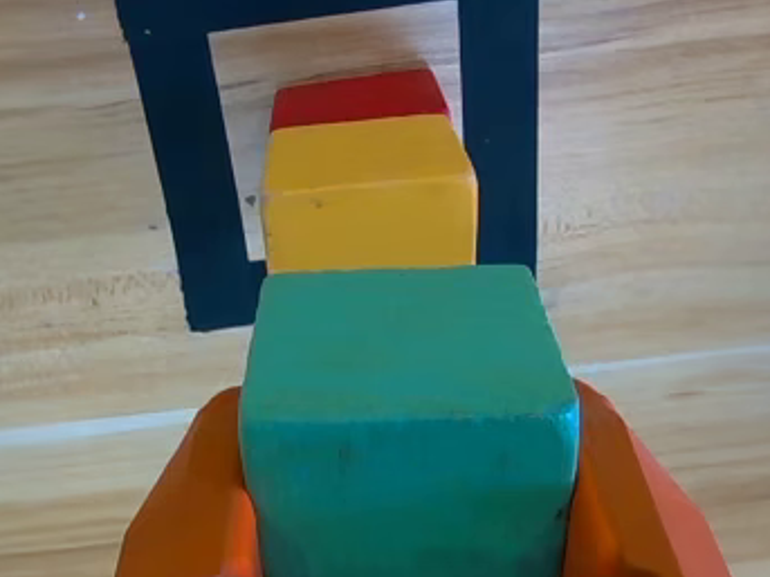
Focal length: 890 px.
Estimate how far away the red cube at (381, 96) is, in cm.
21.7
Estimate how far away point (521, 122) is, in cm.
23.2
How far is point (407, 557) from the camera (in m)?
0.114
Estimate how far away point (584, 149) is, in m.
0.236
